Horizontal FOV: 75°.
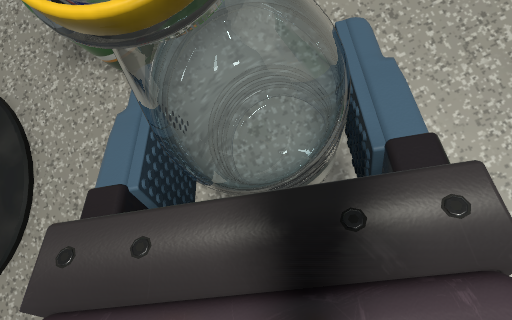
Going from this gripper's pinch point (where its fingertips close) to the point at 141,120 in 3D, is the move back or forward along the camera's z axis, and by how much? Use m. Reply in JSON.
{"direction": "back", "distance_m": 0.026}

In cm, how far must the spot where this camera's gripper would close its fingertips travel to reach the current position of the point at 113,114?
17.3

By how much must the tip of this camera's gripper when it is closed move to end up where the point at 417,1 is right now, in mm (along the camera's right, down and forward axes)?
(109, -78, 100)

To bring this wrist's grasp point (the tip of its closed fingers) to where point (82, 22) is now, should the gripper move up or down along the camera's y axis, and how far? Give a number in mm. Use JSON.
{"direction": "down", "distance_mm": 16}

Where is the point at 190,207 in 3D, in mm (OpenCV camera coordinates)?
(-14, 10, 72)

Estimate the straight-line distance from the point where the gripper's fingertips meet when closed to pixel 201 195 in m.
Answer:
0.130

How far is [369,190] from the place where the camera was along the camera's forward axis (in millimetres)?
65

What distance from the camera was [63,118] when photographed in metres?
0.269

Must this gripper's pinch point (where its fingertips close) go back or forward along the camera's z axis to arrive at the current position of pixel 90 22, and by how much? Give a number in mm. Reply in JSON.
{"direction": "back", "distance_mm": 95}

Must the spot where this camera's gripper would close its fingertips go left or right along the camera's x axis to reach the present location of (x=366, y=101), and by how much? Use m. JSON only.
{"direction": "right", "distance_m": 0.028}

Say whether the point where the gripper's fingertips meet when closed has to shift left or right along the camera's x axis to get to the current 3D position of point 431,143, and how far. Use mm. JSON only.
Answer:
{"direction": "right", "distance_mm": 38}

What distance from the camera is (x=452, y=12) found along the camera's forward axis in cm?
22.2

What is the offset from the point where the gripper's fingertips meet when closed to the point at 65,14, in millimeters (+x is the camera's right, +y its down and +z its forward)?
(-19, 15, -95)

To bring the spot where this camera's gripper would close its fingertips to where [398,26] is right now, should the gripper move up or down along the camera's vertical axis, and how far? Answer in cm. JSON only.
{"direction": "up", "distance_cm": 6.1}

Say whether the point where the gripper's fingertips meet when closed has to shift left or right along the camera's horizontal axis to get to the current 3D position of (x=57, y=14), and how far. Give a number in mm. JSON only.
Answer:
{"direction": "left", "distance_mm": 20}

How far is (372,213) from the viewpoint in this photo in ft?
0.204

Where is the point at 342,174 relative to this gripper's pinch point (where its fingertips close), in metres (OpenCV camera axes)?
(0.057, 0.039, 0.095)
